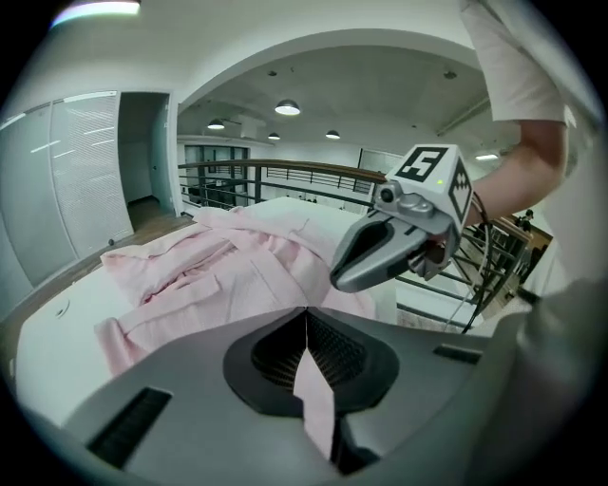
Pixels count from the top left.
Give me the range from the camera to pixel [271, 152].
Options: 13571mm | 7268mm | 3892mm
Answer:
7268mm
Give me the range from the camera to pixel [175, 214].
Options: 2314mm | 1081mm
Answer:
2314mm
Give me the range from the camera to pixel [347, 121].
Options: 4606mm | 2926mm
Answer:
4606mm
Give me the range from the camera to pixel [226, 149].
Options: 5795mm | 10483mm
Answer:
5795mm
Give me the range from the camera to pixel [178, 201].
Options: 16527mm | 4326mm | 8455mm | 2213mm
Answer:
2213mm
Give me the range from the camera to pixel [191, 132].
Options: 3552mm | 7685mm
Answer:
3552mm
